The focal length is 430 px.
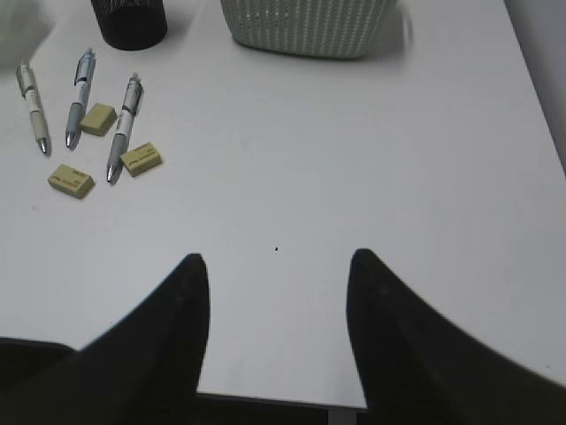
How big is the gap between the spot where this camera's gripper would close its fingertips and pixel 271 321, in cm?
22.4

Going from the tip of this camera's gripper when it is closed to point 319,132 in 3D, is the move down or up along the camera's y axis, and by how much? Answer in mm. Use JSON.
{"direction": "up", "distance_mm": 91}

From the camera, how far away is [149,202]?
390mm

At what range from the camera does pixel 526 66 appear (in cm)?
52.1

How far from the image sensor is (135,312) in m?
0.087

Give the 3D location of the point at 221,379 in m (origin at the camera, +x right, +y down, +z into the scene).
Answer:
(-0.045, 0.130, 0.310)

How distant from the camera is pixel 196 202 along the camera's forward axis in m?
0.392

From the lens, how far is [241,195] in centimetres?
39.9

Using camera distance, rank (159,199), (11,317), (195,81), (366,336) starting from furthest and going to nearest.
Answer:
(195,81), (159,199), (11,317), (366,336)

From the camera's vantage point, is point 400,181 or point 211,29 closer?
point 400,181

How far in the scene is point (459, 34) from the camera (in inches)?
21.61

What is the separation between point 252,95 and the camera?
0.474 metres

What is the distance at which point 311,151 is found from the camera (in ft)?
1.417

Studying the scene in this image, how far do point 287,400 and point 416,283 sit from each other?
0.451ft

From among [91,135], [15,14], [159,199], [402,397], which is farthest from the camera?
[15,14]

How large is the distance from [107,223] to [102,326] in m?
0.090

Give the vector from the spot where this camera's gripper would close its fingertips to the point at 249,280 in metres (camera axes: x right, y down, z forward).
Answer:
(-0.027, 0.043, 0.231)

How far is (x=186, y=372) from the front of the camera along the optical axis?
9.4 centimetres

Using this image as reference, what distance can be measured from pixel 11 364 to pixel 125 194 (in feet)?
0.509

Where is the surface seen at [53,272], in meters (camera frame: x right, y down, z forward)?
(-0.184, 0.061, 0.349)

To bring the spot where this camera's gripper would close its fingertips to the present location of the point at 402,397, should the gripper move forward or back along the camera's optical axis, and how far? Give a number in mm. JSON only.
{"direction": "back", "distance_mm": 42}

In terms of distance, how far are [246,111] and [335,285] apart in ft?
0.692

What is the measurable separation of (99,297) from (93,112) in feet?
0.632

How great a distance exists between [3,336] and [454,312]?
34.0cm

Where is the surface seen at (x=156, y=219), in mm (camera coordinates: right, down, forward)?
(-112, 20, 380)

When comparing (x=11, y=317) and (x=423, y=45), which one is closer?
(x=11, y=317)

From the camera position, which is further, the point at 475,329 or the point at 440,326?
the point at 475,329
